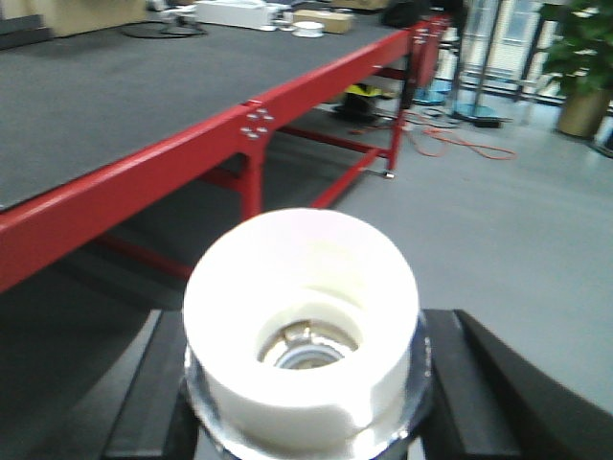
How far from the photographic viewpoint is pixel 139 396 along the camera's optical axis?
91 mm

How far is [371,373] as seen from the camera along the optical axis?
87mm

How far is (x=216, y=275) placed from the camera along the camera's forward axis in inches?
4.41

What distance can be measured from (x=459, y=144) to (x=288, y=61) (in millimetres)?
1671

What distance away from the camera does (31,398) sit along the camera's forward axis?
4.373 ft

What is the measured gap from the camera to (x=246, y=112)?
1.152 m

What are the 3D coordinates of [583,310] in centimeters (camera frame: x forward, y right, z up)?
(171.0, 98.9, -34.4)

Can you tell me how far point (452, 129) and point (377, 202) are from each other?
1066mm

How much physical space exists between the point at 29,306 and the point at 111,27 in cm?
105.7

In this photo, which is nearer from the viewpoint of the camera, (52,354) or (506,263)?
(52,354)

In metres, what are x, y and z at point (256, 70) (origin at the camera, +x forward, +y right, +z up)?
(1.396, -0.141, 0.419)

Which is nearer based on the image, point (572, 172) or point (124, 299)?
point (124, 299)

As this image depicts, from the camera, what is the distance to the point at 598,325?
1.652 metres

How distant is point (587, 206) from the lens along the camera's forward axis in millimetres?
2308

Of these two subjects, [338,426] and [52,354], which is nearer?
[338,426]

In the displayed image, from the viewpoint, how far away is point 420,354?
101 mm

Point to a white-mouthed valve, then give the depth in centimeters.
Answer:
(302, 310), 12.3 centimeters

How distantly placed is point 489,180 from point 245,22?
1450 mm
